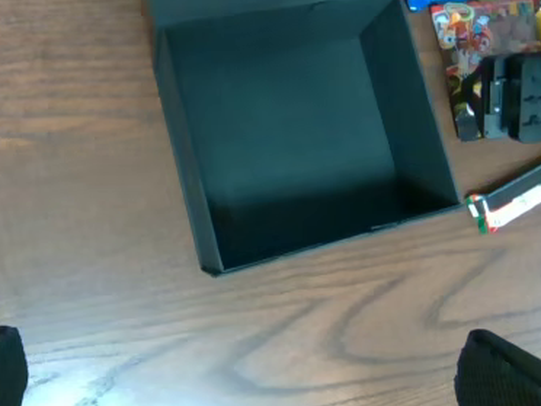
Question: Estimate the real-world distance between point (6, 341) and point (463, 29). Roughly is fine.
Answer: About 0.49 m.

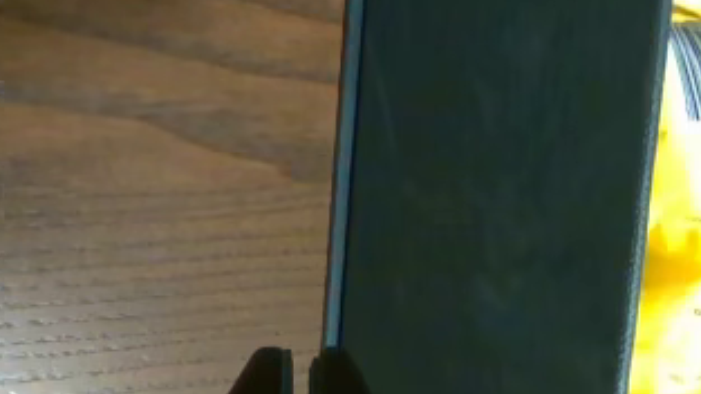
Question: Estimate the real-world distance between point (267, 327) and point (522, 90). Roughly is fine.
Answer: About 0.08 m.

